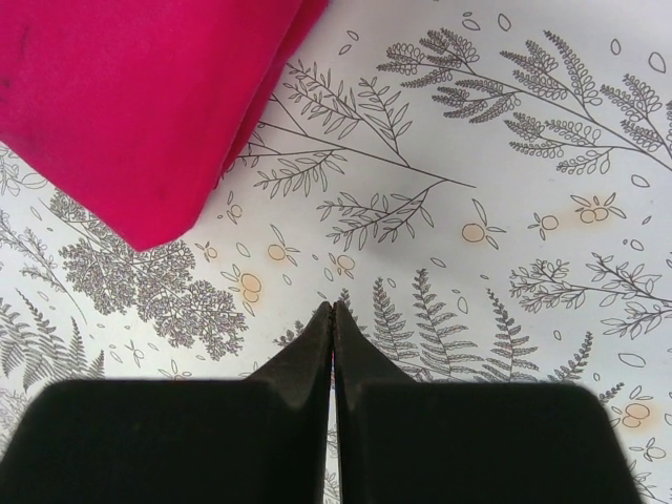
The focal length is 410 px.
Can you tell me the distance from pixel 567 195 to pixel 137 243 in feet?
0.544

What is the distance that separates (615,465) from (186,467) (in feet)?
0.103

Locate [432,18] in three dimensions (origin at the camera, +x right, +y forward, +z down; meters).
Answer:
(0.032, 0.137, -0.080)

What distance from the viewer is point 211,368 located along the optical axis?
240 mm

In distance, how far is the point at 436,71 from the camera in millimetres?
144

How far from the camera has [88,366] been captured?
276mm

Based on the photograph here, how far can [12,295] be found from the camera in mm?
269

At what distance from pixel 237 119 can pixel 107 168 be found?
0.056 meters

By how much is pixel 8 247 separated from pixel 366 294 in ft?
0.734

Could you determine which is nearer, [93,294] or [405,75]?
[405,75]

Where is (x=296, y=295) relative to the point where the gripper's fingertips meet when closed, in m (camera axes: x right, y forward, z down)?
(-0.018, 0.052, 0.000)

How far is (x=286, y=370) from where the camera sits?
0.085 meters

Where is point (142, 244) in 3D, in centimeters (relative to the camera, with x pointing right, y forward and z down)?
(-7.8, 16.6, -0.5)

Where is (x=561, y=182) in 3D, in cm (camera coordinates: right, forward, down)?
(8.0, 14.7, -2.7)

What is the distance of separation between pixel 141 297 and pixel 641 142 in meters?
0.241

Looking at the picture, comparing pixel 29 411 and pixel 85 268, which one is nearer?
pixel 29 411

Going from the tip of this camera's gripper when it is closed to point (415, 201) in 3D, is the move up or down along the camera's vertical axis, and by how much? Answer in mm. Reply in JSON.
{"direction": "up", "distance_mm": 41}

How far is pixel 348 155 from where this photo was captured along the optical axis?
0.542 feet

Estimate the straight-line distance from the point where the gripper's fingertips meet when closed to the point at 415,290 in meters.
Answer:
0.048

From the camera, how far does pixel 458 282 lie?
174 millimetres

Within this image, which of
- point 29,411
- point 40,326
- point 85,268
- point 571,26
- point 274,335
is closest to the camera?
point 29,411

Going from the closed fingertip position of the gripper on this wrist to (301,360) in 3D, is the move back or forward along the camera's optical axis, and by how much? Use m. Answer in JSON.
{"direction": "back", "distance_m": 0.058}

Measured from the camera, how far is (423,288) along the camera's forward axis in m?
0.179

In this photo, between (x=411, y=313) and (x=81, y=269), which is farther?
(x=81, y=269)

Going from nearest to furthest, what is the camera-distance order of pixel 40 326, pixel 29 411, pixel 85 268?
pixel 29 411
pixel 85 268
pixel 40 326

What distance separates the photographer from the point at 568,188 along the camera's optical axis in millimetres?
147

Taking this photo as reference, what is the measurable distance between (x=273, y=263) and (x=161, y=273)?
0.069 metres
